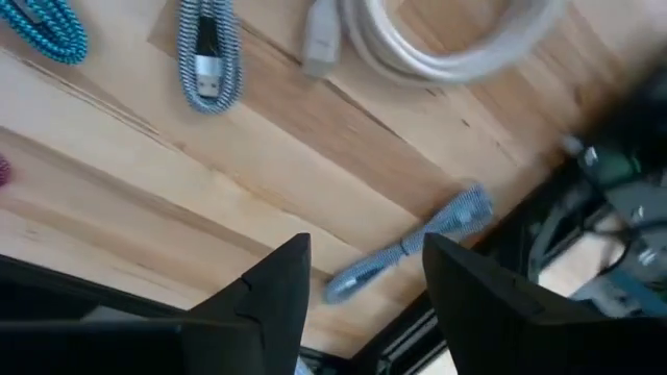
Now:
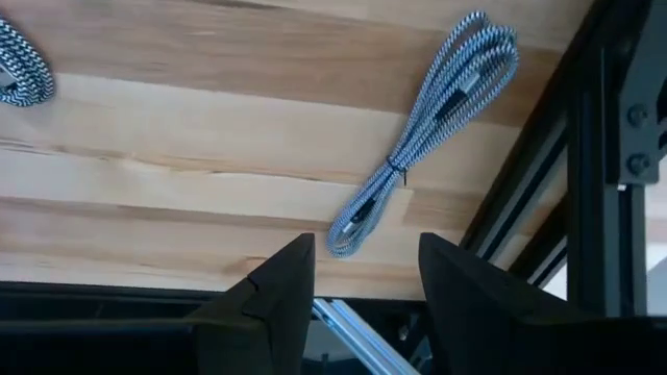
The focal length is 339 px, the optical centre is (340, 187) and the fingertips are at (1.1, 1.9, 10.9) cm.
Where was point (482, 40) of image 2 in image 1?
[477, 199]
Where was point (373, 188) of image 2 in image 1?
[384, 259]
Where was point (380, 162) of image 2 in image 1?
[391, 244]
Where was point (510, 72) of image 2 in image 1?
[486, 221]
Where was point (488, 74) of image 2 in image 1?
[476, 217]
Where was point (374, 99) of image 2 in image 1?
[408, 204]
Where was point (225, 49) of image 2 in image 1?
[355, 141]
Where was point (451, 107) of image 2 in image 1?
[452, 227]
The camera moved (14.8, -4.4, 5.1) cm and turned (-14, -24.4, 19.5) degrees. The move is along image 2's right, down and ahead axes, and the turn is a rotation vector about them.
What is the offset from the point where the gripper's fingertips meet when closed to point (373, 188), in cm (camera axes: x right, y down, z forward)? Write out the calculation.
Match in image 1: (384, 259)
Lens distortion: small
Corrected for the turn = (384, 259) rotated by (14, 24.4, -19.5) degrees = (557, 131)
Parallax in x = 557 − 373 = 184 px
Pixels from centre = 557 − 340 = 217 px
Depth = (focal length × move right − pixels from centre × move ahead) ÷ parallax = (339 × 14.8 − 217 × 5.1) ÷ 184 = (5017.2 − 1106.7) ÷ 184 = 3910.5 ÷ 184 = 21.3 cm
Right of the camera = (x − centre x) × depth ÷ focal length = (373 − 340) × 21.3 ÷ 339 = 2.1 cm
Down from the camera = (y − centre y) × depth ÷ focal length = (188 − 187) × 21.3 ÷ 339 = 0.1 cm
From the fingertips = (right, down, depth) − fingertips = (2.1, 0.1, 21.3) − (1.1, 1.9, 10.9) = (1.0, -1.8, 10.4) cm
Between the fingers? no
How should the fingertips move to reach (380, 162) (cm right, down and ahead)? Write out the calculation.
Match in image 1: (391, 244)
Lens distortion: small
Corrected for the turn = (391, 244) rotated by (14, 24.4, -19.5) degrees = (562, 112)
Parallax in x = 562 − 380 = 182 px
Pixels from centre = 562 − 340 = 222 px
Depth = (focal length × move right − pixels from centre × move ahead) ÷ parallax = (339 × 14.8 − 222 × 5.1) ÷ 182 = (5017.2 − 1132.2) ÷ 182 = 3885 ÷ 182 = 21.3 cm
Right of the camera = (x − centre x) × depth ÷ focal length = (380 − 340) × 21.3 ÷ 339 = 2.5 cm
Down from the camera = (y − centre y) × depth ÷ focal length = (162 − 187) × 21.3 ÷ 339 = -1.6 cm
From the fingertips = (right, down, depth) − fingertips = (2.5, -1.6, 21.3) − (1.1, 1.9, 10.9) = (1.4, -3.5, 10.4) cm
Between the fingers? no
